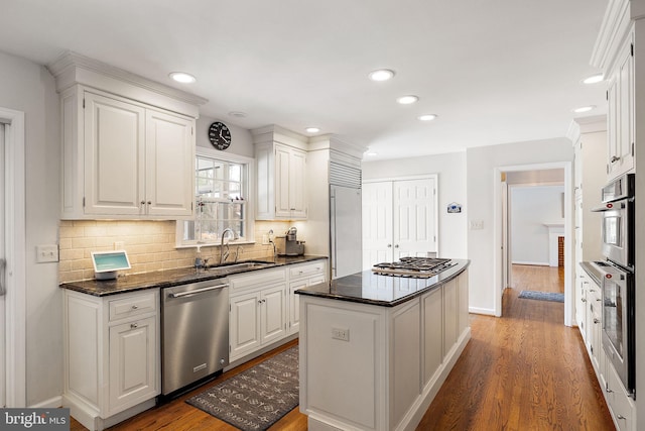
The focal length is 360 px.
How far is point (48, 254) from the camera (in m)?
2.474
